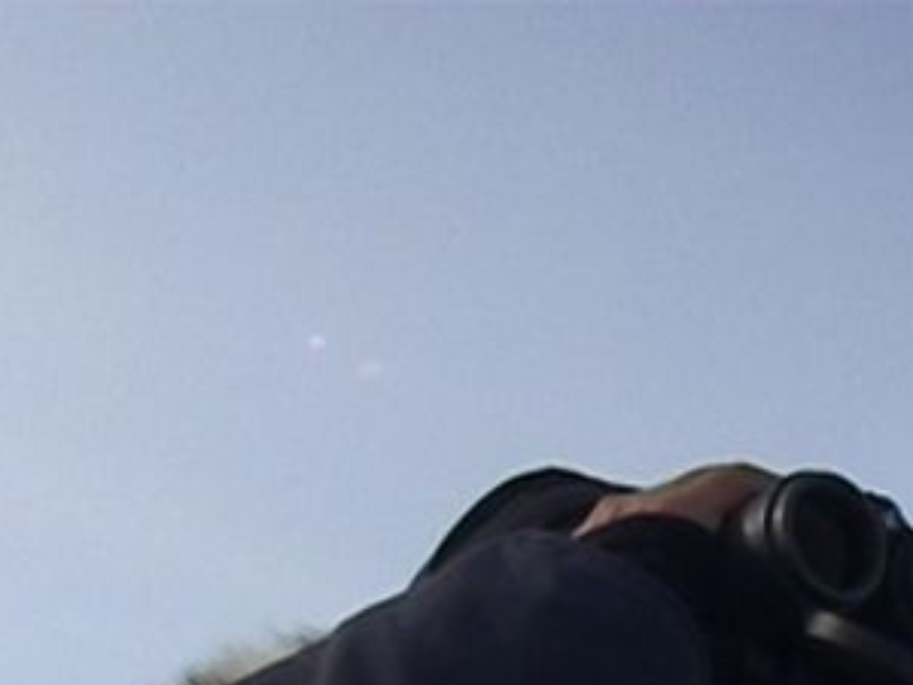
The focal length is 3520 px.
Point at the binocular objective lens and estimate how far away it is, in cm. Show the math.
Position in the image: (829, 537)
Opposite edges: (789, 476), (868, 595)
Size in pixels = √((868 − 789)² + (595 − 476)²) = 143 px
Actual size ≈ 6.1 cm
Distance = focal length × actual size / size in pixels = 3520 × 6.1 / 143 = 150.2 cm
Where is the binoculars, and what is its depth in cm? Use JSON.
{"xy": [865, 616], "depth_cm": 151.1}
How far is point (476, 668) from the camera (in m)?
1.39
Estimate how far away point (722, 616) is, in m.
1.50
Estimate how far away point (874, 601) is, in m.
1.52
